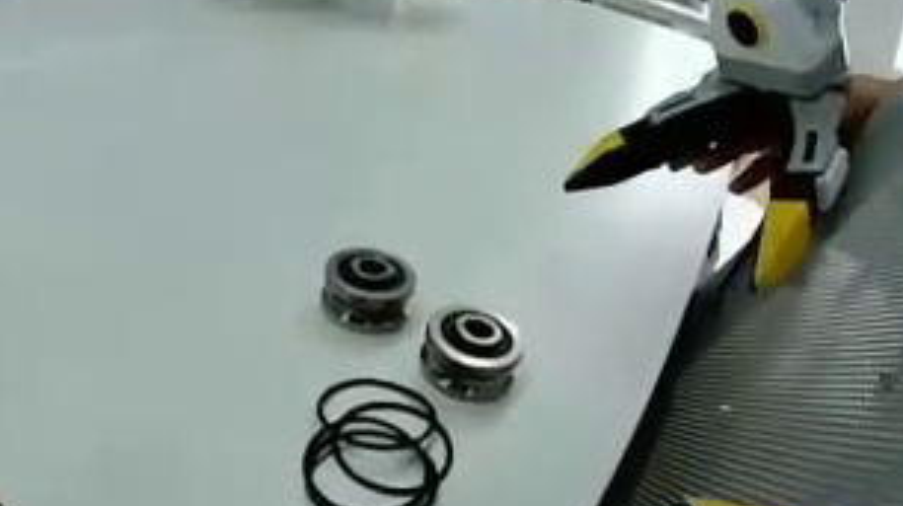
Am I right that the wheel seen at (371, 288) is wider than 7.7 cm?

no

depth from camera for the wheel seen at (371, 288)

Its depth is about 27.3 cm.

